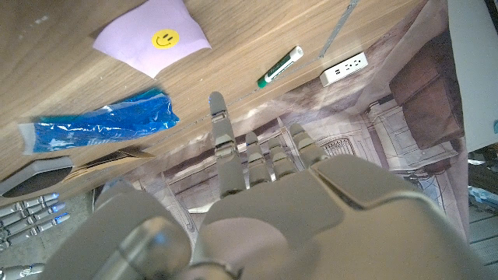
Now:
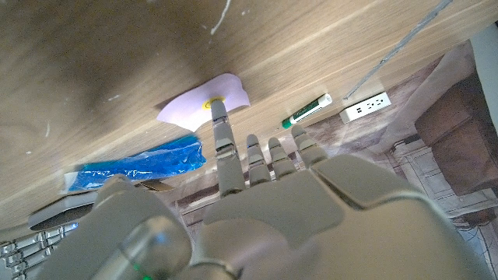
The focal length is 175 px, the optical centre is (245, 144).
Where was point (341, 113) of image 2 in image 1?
[321, 76]
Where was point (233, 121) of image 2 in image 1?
[201, 74]
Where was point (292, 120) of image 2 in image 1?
[267, 77]
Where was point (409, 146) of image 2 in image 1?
[383, 106]
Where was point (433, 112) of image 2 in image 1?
[406, 71]
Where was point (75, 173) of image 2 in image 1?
[31, 124]
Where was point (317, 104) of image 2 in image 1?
[289, 58]
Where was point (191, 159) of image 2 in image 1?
[161, 116]
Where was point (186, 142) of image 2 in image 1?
[151, 95]
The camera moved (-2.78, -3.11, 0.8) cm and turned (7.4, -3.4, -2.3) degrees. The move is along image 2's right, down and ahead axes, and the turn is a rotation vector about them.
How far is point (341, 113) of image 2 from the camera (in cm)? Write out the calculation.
Same point in image 1: (321, 76)
Lens distortion: small, but non-square pixels can throw off triangulation
Depth ≈ 64.9 cm
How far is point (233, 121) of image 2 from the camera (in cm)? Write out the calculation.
Same point in image 1: (201, 74)
Lens distortion: small, but non-square pixels can throw off triangulation
Depth ≈ 25.7 cm
